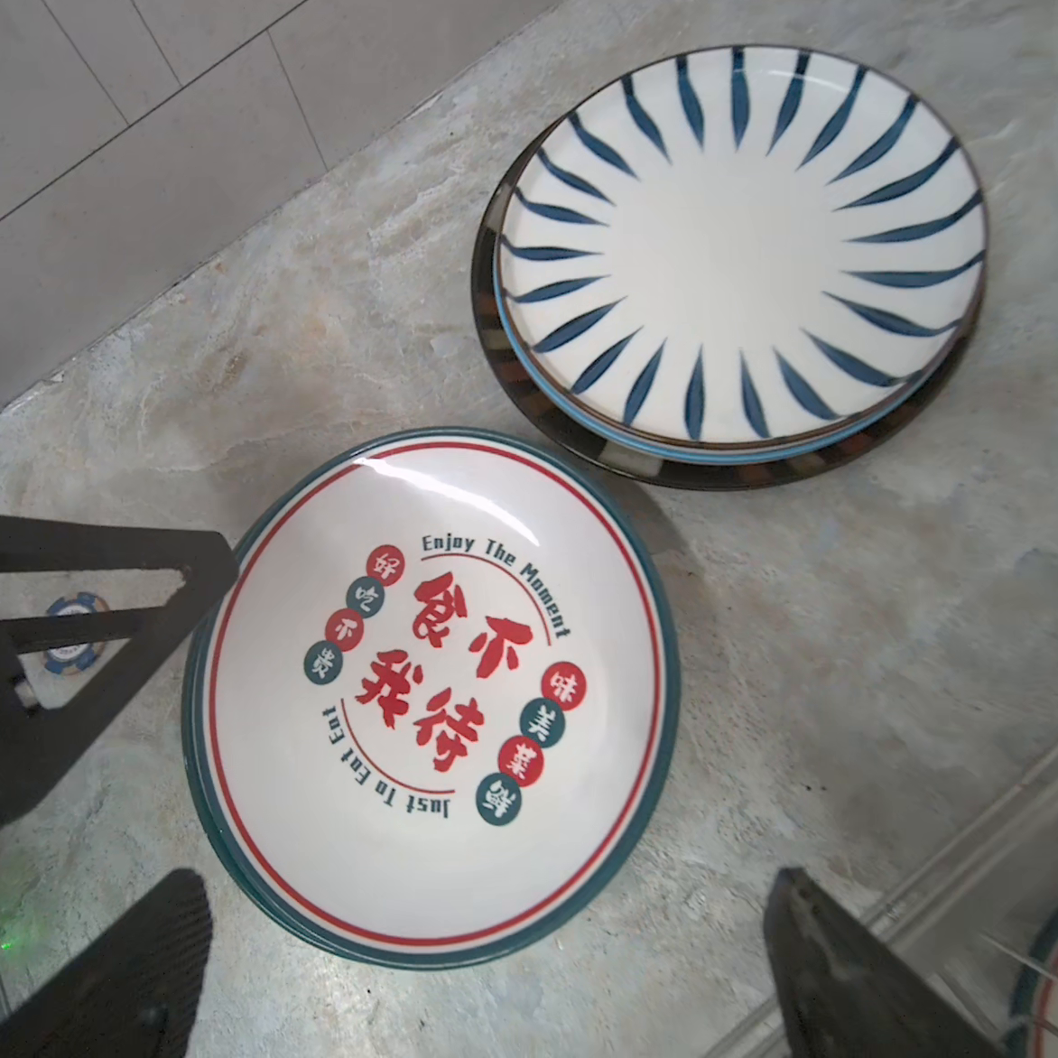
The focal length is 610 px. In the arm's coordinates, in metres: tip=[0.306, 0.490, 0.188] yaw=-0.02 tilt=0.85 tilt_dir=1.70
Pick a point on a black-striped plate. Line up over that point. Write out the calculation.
Black-striped plate: pixel (733, 248)
Where the gripper would land: (543, 844)
Gap right in the image ≈ 0.097 m
Gap up in the image ≈ 0.237 m
Image right, in the arm's axes = (cos(yaw), sin(yaw)) = (cos(-0.02), sin(-0.02)) = (1.000, -0.020)
Image up, in the arm's axes = (-sin(yaw), cos(yaw)) = (0.020, 1.000)
Move = gap right × image right + gap up × image up = 0.097 × (1.000, -0.020) + 0.237 × (0.020, 1.000) = (0.102, 0.235) m
Goal = tip + move = (0.306, 0.490) + (0.102, 0.235) = (0.408, 0.725) m
Length of the move = √(0.102² + 0.235²) = 0.256 m
Lined up before moving (within 0.02 m)? 0.256 ≥ 0.02, so no
